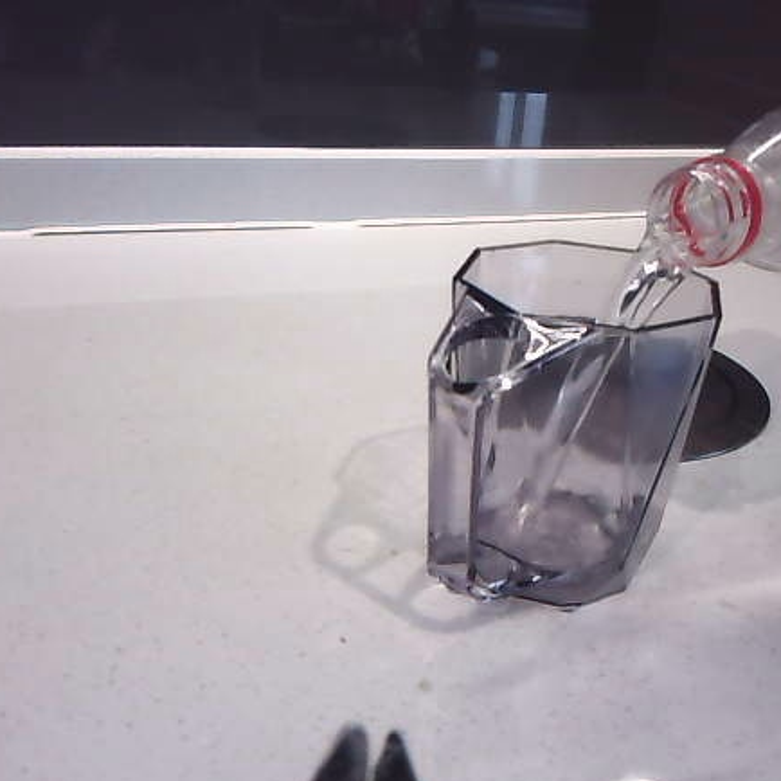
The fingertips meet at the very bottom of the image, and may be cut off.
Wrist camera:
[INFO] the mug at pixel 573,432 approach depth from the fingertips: 0.14 metres
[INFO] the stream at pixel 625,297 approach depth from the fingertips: 0.19 metres
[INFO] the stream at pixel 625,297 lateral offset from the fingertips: Right by 0.06 metres
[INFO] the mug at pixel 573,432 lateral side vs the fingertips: Right
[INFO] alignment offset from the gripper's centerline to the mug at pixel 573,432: Right by 0.04 metres and down by 0.03 metres
